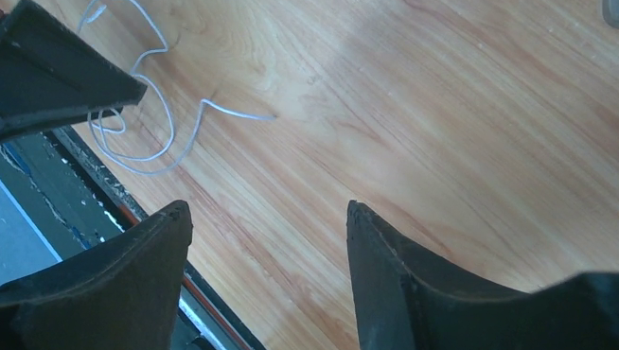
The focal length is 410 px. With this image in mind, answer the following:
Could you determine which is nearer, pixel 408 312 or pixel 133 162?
pixel 408 312

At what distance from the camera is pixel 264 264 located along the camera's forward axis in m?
0.28

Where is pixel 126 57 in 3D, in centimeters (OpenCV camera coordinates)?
(-13.6, -8.8, 29.0)

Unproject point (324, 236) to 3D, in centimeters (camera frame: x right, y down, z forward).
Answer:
(0.8, 3.7, 25.1)

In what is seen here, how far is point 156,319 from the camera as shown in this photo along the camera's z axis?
0.11m

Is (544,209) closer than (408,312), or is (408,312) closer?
(408,312)

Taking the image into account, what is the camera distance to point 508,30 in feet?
0.57

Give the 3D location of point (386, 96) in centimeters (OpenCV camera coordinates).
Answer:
(3.8, -4.0, 20.6)

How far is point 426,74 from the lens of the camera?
194mm

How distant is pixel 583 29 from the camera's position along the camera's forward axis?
162 millimetres

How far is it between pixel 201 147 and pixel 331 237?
110 mm

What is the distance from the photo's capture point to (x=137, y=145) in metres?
0.31

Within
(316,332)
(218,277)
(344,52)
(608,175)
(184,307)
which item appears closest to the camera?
(608,175)

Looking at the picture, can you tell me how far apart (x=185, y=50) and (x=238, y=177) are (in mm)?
91

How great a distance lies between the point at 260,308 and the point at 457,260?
0.15m

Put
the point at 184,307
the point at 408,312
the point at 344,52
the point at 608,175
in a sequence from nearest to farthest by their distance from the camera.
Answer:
the point at 408,312, the point at 608,175, the point at 344,52, the point at 184,307

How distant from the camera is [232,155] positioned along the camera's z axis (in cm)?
26.8

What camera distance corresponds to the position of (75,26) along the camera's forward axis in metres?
0.31

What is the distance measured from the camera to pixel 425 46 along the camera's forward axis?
190 millimetres

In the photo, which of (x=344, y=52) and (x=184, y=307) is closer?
(x=344, y=52)

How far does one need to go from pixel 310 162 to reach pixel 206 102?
8.4 cm

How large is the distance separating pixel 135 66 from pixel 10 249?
0.36m

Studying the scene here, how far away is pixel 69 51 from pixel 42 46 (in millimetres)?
14
